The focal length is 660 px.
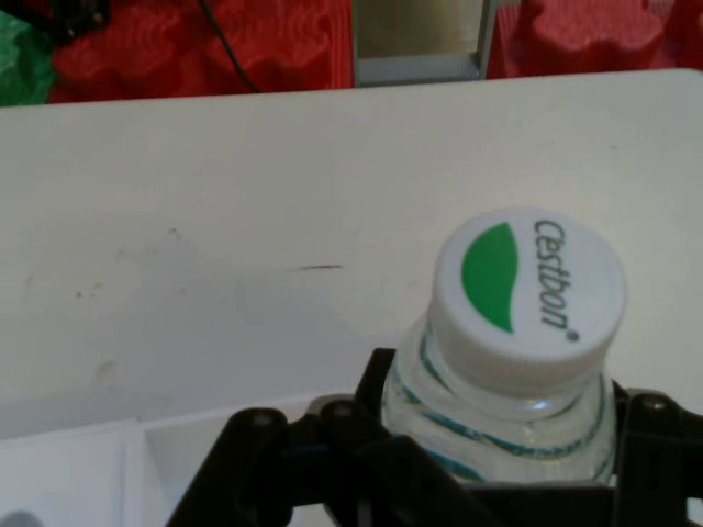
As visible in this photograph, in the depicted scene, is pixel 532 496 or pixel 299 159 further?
pixel 299 159

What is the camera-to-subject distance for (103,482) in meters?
0.277

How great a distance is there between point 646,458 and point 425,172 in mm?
364

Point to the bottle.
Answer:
(516, 329)

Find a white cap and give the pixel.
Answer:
[531, 288]

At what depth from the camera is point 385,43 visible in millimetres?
1444

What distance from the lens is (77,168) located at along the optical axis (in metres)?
0.482

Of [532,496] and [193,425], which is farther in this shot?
[193,425]

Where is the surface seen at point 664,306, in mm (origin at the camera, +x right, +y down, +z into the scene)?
(184, 26, 396)

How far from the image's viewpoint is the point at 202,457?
31.3 cm

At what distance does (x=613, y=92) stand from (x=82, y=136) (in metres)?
0.396

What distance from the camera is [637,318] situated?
0.392 metres

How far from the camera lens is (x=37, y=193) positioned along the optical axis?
470mm

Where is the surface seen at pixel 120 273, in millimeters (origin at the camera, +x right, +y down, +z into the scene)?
(-149, 7, 428)

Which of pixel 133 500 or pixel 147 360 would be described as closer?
pixel 133 500

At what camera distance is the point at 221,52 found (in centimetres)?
63.7

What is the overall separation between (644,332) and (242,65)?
0.429 m

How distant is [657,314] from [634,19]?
0.342 meters

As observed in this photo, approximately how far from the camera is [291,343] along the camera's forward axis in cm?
39.4
